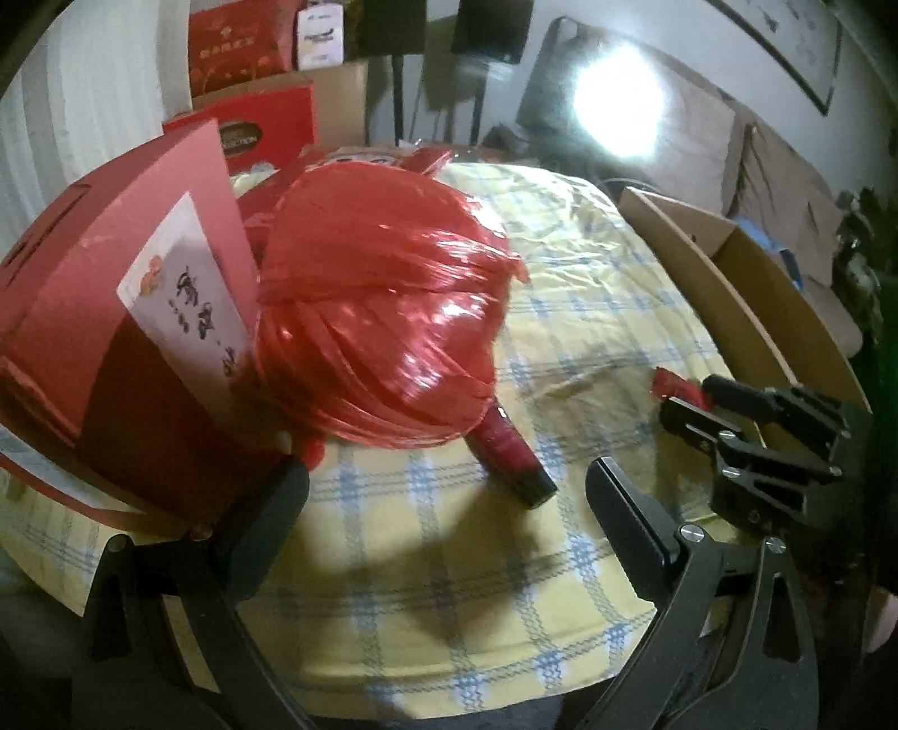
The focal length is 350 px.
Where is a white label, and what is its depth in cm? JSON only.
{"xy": [192, 304], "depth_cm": 8.3}
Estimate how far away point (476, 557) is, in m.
0.115
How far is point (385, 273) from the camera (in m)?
0.085
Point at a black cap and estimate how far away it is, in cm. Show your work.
Position in the image: (535, 487)
Endpoints: (518, 498), (549, 475)
Size in the image = sqrt((549 - 518)^2 + (498 - 475)^2) = 39 px
Actual size: about 1.5 cm
Depth = focal length * actual size / size in the image = 350 * 1.5 / 39 = 13.5 cm
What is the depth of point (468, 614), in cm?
10.0
